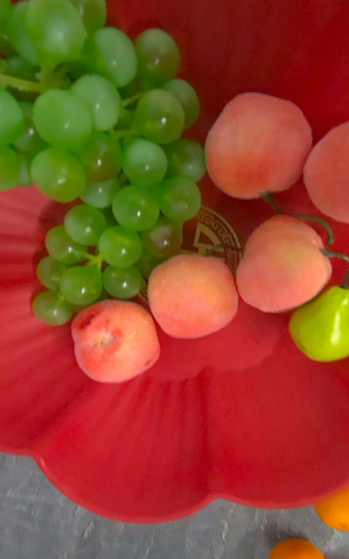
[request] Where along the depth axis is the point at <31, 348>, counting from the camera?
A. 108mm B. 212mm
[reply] B
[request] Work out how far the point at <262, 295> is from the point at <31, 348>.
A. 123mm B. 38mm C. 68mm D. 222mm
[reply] A
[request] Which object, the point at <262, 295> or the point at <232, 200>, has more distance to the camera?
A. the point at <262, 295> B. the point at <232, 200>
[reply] B
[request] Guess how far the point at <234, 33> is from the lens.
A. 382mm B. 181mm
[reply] B
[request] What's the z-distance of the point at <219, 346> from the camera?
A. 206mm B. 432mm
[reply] A
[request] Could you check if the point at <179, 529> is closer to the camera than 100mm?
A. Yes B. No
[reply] B
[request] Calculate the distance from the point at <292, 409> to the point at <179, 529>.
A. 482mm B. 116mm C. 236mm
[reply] B
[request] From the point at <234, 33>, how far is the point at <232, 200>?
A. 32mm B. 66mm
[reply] B
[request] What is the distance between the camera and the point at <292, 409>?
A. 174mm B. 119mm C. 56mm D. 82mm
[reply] A
